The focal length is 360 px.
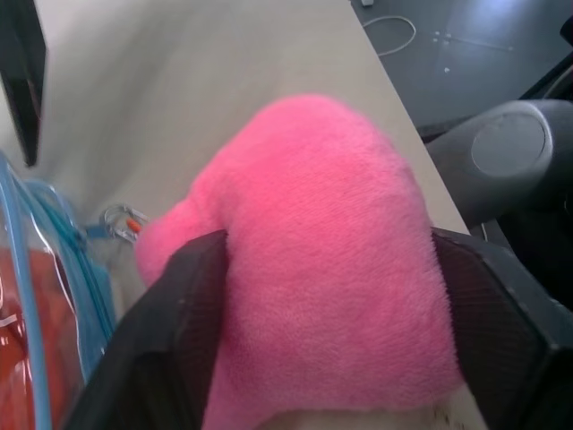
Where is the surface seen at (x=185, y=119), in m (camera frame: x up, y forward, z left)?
(0.049, 0.179, 0.051)

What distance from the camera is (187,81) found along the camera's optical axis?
19.2cm

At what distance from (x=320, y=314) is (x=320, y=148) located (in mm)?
40

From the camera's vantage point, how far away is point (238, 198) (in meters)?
0.09

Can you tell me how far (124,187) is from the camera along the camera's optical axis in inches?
6.28

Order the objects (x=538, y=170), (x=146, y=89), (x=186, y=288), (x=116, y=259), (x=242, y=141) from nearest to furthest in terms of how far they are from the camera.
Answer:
(x=186, y=288), (x=242, y=141), (x=116, y=259), (x=146, y=89), (x=538, y=170)

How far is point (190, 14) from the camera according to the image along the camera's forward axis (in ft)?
0.72

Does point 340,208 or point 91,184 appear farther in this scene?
point 91,184

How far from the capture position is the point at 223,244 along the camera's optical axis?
9.0cm

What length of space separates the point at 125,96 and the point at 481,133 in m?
0.30

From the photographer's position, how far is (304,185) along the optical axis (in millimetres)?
86

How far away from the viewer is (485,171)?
31.5 cm

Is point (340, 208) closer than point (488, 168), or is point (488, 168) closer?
point (340, 208)

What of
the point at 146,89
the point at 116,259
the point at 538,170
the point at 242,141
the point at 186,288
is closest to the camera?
the point at 186,288

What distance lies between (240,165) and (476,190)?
0.29 meters

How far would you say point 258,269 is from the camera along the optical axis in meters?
0.09

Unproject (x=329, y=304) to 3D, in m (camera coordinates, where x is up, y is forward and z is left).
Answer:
(-0.020, 0.079, -0.010)

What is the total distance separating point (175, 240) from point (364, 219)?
2.24 inches

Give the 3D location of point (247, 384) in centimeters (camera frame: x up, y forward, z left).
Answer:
(-4.1, 8.5, 0.9)

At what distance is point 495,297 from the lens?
67mm

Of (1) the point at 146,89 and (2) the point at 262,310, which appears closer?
(2) the point at 262,310

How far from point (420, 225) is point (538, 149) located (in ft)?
0.88

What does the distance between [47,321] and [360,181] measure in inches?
3.97
